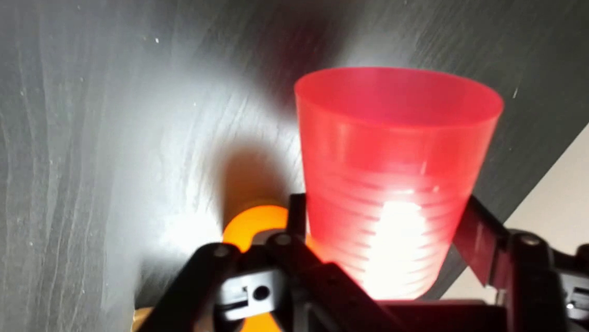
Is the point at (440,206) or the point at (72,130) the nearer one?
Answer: point at (440,206)
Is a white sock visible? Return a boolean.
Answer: False
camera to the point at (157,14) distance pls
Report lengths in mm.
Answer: 190
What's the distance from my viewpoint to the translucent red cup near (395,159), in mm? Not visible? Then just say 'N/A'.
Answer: 120
